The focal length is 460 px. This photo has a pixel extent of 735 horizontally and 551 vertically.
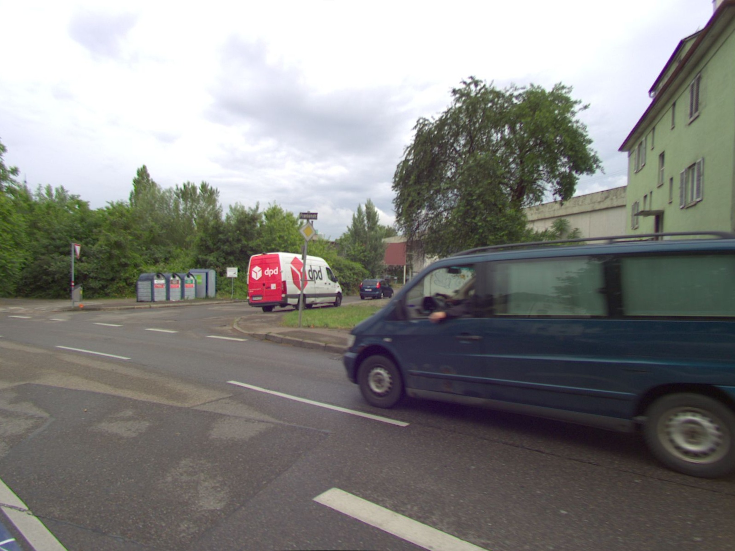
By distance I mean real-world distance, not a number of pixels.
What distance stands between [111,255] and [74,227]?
6.10 m

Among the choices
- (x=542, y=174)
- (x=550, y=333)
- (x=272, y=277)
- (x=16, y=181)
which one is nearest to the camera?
(x=550, y=333)

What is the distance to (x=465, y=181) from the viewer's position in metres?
13.5

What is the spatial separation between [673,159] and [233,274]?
22875mm

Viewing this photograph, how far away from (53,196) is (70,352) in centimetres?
4104

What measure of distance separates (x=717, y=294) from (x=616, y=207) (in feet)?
156

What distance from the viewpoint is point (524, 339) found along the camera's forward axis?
4.49m

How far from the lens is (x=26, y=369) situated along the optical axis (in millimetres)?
7170

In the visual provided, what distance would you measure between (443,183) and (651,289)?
40.9 feet

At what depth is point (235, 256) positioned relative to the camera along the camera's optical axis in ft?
112

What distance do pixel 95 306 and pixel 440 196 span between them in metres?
21.3

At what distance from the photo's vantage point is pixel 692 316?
375 cm

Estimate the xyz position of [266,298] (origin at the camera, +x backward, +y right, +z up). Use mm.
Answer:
(-19342, -4338, -957)

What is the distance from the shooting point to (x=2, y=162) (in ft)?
86.2

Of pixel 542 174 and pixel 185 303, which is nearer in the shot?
pixel 542 174

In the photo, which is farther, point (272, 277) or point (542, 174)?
point (272, 277)

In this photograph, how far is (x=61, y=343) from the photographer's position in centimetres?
1066

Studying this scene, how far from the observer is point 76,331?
13.0 m

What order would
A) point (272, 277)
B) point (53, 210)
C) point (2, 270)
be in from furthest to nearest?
point (53, 210)
point (2, 270)
point (272, 277)

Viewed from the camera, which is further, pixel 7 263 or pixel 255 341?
pixel 7 263

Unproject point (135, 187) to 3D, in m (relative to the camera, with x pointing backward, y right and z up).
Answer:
(-50.99, -26.88, 9.96)

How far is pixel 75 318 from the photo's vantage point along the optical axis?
1782cm

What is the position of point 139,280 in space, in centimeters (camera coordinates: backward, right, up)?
(-2608, -1347, -30)
